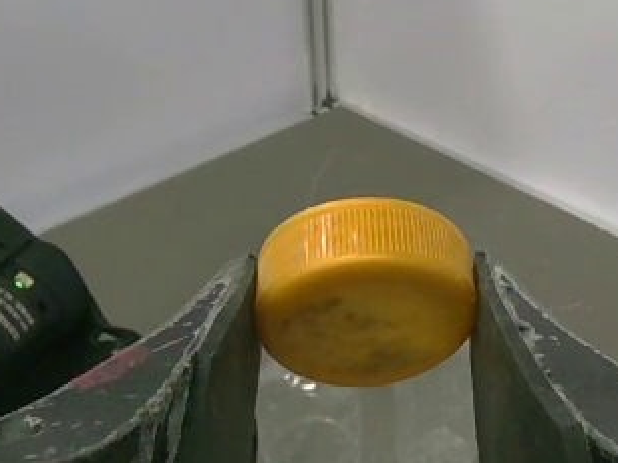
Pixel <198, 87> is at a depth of 105.0 centimetres.
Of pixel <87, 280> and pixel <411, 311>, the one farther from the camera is pixel <87, 280>.
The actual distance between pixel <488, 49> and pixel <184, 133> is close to 41.7 centimetres.
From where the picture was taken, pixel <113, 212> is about 92.9 centimetres away.
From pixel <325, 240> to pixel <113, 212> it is 83.2 centimetres.
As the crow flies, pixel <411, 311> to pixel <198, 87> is 95.4 centimetres.
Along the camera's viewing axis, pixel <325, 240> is 12.8 centimetres out.
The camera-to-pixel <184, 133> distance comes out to 106.8 centimetres.
